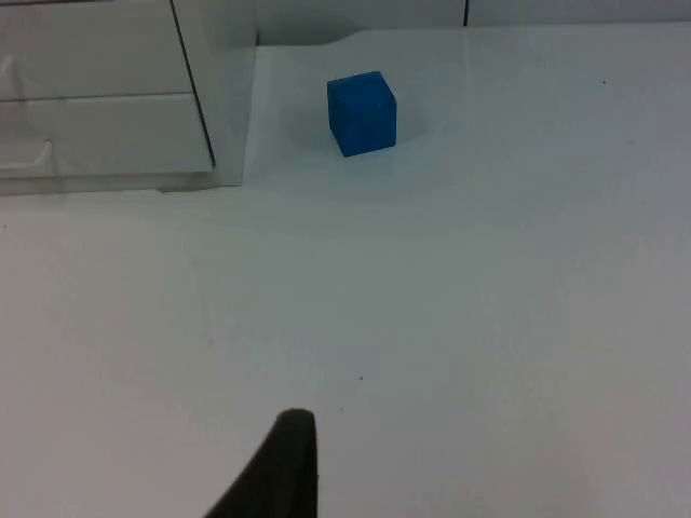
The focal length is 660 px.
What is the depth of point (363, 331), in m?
0.47
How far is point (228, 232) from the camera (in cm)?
53.8
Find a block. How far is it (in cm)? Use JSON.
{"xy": [361, 111], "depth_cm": 56.0}
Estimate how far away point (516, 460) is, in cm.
40.1
